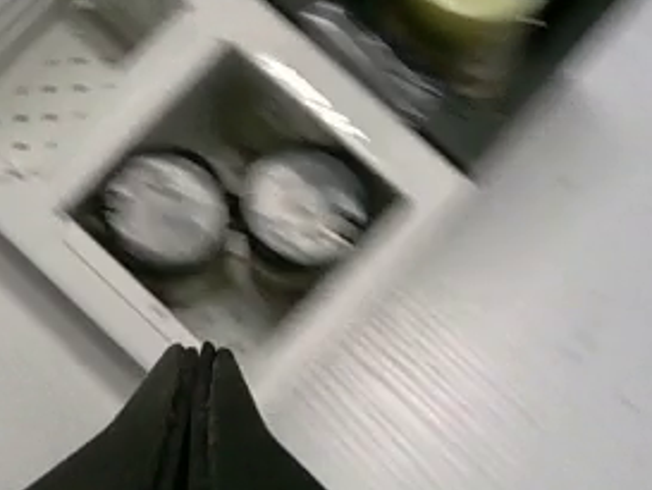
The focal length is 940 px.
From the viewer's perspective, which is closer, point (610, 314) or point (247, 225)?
point (247, 225)

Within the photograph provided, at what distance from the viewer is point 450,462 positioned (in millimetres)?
401

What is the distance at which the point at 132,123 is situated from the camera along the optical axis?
0.283 meters

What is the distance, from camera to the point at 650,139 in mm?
431

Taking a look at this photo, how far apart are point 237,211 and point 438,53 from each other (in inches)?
3.50

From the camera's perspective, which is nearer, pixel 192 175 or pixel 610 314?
pixel 192 175

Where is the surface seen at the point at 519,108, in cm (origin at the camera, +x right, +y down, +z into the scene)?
(5.8, -4.1, 29.3)

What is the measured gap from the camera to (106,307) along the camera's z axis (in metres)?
0.273

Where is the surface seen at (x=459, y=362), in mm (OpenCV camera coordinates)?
(57, 50, 408)

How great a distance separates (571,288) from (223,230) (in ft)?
0.632

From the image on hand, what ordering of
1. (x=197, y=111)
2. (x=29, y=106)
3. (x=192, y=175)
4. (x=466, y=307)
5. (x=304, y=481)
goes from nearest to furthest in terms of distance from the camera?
(x=304, y=481), (x=192, y=175), (x=197, y=111), (x=29, y=106), (x=466, y=307)

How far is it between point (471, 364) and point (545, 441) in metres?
0.045

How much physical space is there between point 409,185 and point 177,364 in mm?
163

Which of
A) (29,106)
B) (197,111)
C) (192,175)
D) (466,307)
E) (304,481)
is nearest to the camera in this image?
(304,481)

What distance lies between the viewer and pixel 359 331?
0.407 m

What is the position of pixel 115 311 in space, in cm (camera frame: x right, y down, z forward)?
(-6.3, 2.0, 27.3)

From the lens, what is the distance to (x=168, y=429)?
107 millimetres

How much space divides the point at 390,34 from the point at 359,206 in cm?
5.4

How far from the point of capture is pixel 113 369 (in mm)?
397

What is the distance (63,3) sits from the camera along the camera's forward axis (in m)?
0.391

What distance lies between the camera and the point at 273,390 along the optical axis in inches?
10.76

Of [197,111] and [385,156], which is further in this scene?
[197,111]

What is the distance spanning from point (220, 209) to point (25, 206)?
0.194 ft
